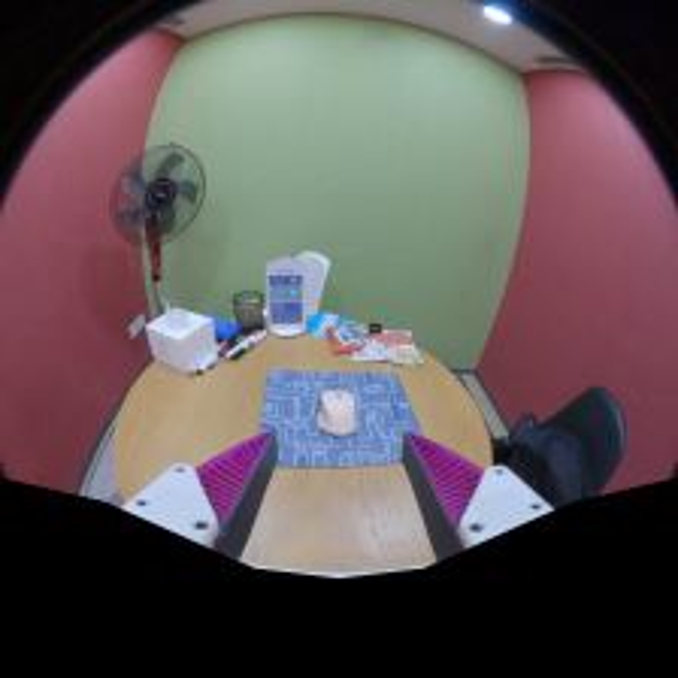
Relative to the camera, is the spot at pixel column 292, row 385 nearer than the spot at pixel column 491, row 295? yes
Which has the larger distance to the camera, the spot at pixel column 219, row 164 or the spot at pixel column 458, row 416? the spot at pixel column 219, row 164
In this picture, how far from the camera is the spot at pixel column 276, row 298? 26.8 inches
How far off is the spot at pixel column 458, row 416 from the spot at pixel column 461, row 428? 1.5 inches
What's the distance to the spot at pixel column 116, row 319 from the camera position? 43.6 inches
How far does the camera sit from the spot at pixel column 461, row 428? 19.1 inches
